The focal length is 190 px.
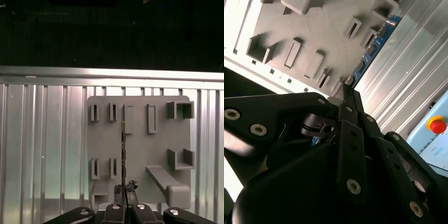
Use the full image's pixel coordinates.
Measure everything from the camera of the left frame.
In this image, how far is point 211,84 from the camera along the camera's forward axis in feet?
1.29

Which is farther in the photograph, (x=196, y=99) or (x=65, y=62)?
(x=65, y=62)

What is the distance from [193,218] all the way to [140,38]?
120.8cm

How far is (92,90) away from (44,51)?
914mm

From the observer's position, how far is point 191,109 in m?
0.35

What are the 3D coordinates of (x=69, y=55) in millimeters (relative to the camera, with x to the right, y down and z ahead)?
(-258, -348, 1160)

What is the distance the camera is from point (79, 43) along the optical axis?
3.820 ft

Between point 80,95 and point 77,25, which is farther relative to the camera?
point 77,25

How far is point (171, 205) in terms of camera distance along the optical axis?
241 millimetres

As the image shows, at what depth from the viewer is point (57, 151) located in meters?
0.38

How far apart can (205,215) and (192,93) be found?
255 mm

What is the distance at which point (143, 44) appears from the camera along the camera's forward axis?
1.18 m

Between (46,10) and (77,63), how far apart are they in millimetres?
375

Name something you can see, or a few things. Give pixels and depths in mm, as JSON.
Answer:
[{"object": "matte grey fixture tray", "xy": [160, 140], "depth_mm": 380}, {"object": "ribbed aluminium table", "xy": [46, 140], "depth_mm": 381}]

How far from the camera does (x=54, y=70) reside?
38.4cm

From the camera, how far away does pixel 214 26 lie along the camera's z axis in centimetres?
120.5

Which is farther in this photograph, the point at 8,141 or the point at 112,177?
the point at 8,141

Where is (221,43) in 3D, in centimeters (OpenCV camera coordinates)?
(70.4, -43.8, 120.5)
